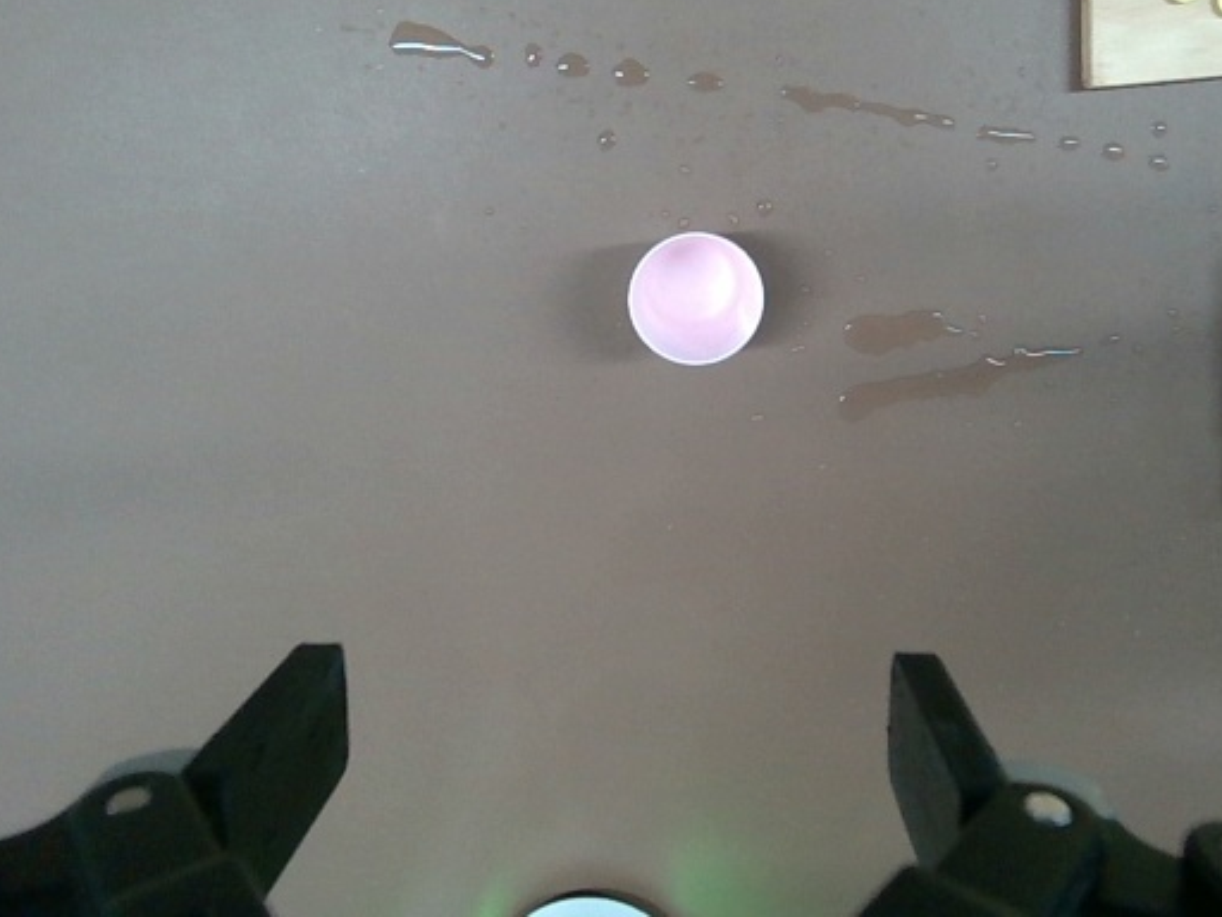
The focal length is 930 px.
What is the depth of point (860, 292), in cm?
61.4
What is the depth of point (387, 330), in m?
0.617
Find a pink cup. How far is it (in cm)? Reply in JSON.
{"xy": [700, 299], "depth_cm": 58.5}
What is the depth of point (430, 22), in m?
0.574
